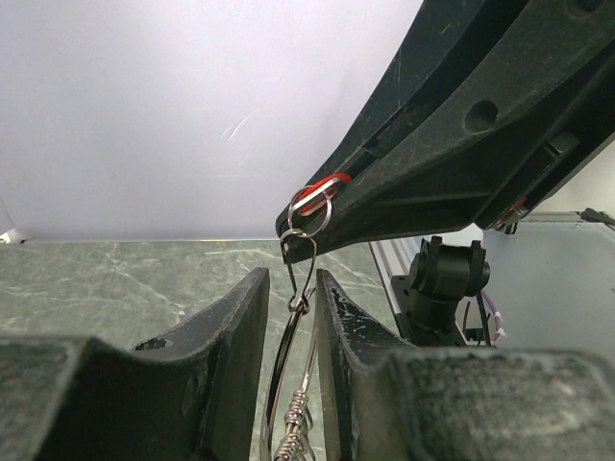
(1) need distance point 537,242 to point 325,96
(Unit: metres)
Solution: 0.514
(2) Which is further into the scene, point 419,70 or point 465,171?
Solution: point 465,171
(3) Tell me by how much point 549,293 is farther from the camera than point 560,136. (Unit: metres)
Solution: 0.499
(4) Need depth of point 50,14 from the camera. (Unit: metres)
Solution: 0.570
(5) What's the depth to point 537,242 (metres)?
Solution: 0.753
